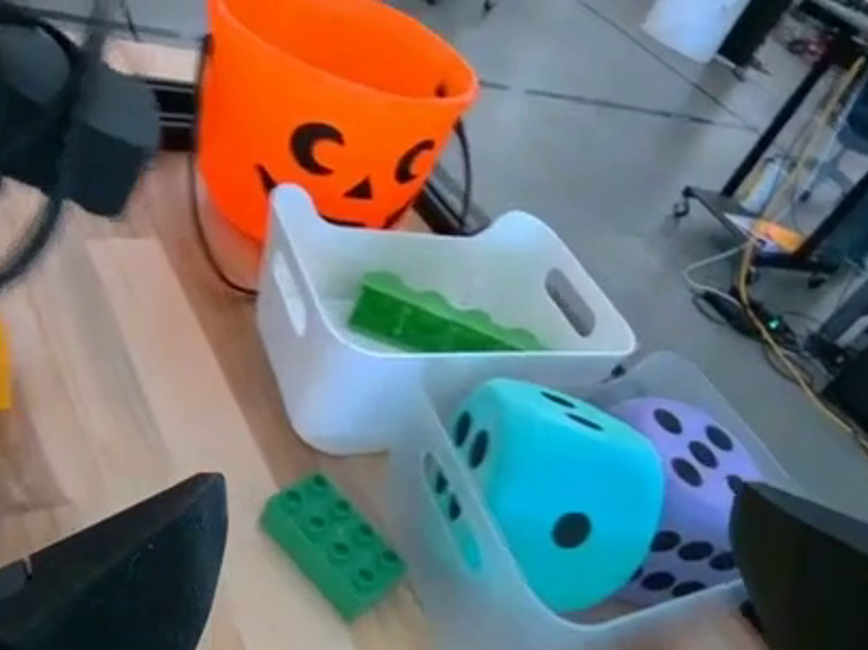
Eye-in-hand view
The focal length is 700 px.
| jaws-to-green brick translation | Left by 4.7 centimetres, down by 11.7 centimetres, forward by 16.7 centimetres |
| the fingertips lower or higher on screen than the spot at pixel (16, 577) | Higher |
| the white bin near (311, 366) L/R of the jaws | Left |
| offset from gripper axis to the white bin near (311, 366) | Left by 6.2 centimetres, down by 5.3 centimetres |
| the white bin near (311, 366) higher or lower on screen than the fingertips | Higher |
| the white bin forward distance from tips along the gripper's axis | 22.2 centimetres |
